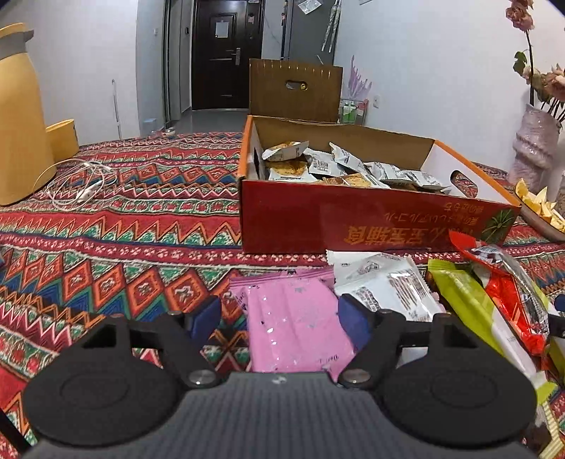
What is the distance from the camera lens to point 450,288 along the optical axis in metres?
0.173

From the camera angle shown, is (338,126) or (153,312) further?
(338,126)

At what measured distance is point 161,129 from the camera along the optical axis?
271.2cm

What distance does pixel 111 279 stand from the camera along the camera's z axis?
186 millimetres

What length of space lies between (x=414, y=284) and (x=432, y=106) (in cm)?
127.0

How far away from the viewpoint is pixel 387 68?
138.3 cm

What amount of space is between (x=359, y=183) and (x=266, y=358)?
0.233 meters

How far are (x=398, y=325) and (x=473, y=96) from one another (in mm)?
1148

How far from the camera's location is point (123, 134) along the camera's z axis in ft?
7.203

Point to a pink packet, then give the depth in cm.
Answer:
(297, 325), 14.6 cm

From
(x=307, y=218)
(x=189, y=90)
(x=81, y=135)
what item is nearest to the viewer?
(x=307, y=218)

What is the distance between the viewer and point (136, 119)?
7.010ft

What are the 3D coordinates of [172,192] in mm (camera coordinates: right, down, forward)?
(-133, -53, 303)

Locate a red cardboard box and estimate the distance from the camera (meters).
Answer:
(371, 222), 0.213 meters

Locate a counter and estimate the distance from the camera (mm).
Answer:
(117,226), 241 mm

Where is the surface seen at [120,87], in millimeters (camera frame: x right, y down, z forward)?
(-1541, -1422, 1901)

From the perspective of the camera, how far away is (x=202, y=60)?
358.2 centimetres

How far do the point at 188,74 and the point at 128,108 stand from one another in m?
2.191

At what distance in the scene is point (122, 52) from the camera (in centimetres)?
168.8

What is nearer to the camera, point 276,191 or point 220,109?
point 276,191
